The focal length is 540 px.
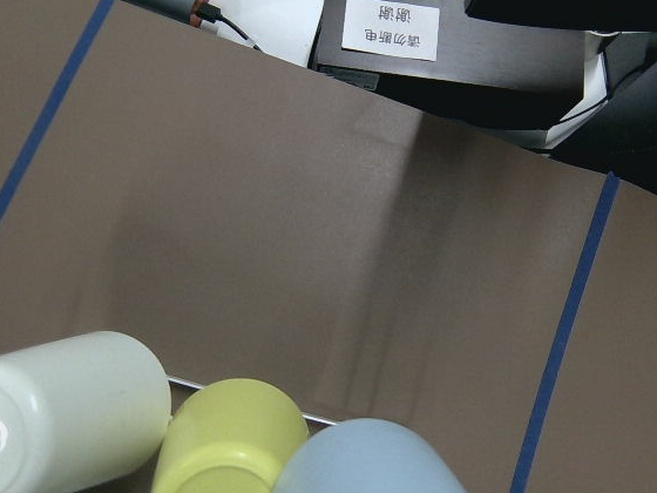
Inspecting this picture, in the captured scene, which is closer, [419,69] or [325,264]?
[325,264]

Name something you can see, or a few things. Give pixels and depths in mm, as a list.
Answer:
- cup (379, 484): 144 mm

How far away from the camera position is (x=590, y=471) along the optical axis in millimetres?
363

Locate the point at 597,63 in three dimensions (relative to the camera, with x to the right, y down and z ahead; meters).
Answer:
(0.265, -0.180, 0.529)

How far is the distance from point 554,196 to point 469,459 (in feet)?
0.649

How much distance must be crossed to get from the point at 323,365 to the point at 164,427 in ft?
0.409

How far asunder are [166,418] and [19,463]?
0.079 metres

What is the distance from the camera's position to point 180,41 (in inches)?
16.07

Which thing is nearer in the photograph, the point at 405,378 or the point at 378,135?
the point at 405,378

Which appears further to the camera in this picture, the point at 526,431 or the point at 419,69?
the point at 419,69

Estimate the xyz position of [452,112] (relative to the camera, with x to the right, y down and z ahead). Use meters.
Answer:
(0.112, -0.122, 0.491)

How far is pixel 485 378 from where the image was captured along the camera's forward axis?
1.218 feet

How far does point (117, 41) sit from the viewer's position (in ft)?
1.333

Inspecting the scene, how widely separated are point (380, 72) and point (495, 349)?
0.240 m

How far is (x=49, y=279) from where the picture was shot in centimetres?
37.2

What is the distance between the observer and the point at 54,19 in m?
0.408

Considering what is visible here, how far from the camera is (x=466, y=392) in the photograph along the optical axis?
1.211 ft

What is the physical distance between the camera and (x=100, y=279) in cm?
37.4
